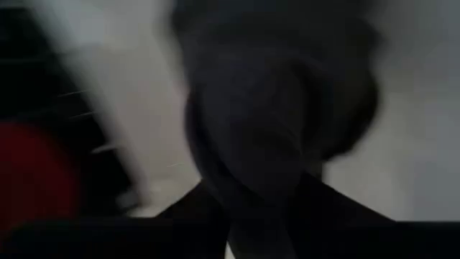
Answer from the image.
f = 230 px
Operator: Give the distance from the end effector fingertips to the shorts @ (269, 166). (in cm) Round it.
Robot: 4 cm
